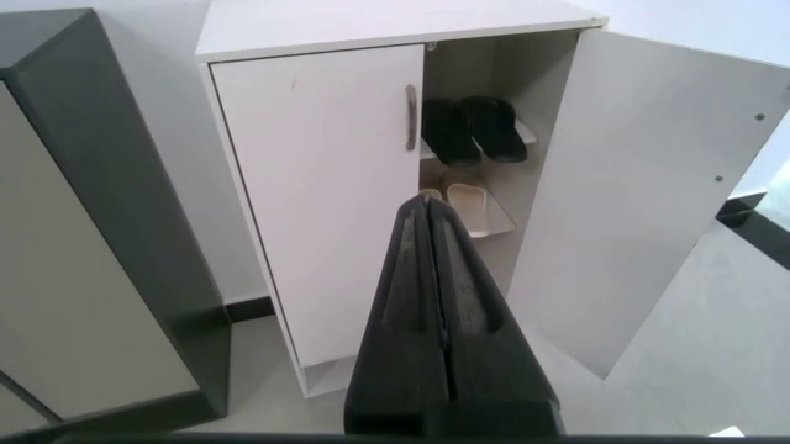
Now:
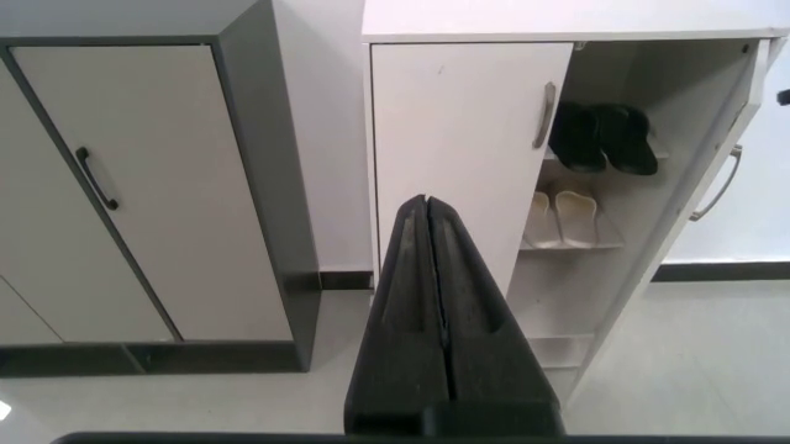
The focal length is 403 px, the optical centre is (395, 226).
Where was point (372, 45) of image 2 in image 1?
[210, 64]
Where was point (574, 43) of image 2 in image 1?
[425, 44]
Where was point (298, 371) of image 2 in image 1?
[213, 419]
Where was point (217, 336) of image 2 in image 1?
[106, 404]
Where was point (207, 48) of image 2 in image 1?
[3, 84]
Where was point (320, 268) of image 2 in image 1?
[224, 301]
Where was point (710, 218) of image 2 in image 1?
hidden
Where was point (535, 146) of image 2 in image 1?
[408, 147]
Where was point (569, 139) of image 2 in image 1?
[443, 136]
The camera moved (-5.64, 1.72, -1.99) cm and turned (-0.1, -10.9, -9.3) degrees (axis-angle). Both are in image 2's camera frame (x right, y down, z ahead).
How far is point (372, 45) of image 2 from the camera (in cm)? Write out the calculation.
In image 1: (210, 64)
Lens distortion: small
With the camera's turn undone = (210, 64) rotated by (0.1, 10.9, 9.3) degrees = (322, 53)
Parallax in x = 322 − 372 = -50 px
Pixels from centre = 322 − 395 = -73 px
Depth = (focal length × move right − pixels from centre × move ahead) ÷ parallax = (403 × (-5.64) − (-73) × (-1.99)) ÷ (-50) = (-2272.92 − 145.27) ÷ (-50) = -2418.19 ÷ (-50) = 48.4 cm
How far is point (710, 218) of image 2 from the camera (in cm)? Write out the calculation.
In image 1: hidden, so can't triangulate
Depth ≈ 105.4 cm
